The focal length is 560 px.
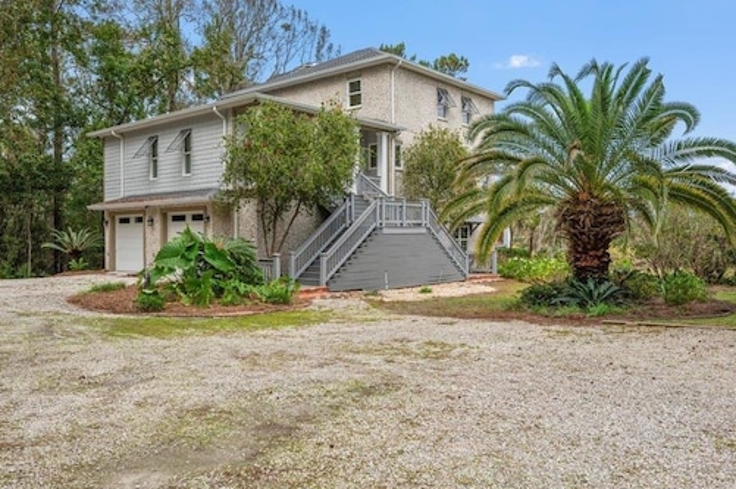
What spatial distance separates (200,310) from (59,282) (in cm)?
814

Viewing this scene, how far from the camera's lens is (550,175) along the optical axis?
11593mm

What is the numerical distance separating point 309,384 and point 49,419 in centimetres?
227

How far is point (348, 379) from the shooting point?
18.7ft

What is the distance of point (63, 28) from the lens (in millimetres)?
25213

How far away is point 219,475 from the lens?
331 centimetres

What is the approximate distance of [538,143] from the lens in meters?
11.6

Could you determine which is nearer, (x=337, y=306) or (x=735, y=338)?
(x=735, y=338)

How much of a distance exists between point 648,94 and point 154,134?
636 inches

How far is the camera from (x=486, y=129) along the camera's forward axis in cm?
1299

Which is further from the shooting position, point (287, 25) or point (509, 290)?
point (287, 25)

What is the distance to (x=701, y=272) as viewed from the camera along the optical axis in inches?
759

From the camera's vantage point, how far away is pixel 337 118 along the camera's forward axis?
1529 centimetres

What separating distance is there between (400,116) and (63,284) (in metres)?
13.0

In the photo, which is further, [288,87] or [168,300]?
[288,87]

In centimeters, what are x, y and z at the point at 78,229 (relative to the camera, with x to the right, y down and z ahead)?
(-1396, -70, 2680)

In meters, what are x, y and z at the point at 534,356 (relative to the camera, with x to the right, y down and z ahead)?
(2.08, 1.41, 7.08)

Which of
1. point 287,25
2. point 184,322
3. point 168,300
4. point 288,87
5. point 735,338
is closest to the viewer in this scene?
point 735,338

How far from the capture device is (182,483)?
320cm

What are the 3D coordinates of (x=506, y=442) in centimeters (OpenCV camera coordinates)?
(97, 140, 393)

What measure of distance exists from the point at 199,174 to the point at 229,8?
15.6 m

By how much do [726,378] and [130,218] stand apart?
19.6 metres

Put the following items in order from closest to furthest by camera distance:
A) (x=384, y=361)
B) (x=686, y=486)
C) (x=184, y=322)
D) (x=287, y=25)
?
1. (x=686, y=486)
2. (x=384, y=361)
3. (x=184, y=322)
4. (x=287, y=25)
